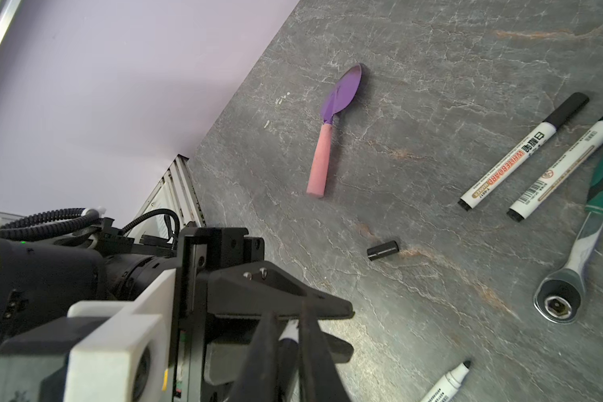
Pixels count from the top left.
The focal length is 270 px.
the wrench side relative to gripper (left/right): right
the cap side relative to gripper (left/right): right
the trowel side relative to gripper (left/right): right
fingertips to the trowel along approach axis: 11.6 in
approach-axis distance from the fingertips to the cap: 6.9 in
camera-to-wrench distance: 8.3 in
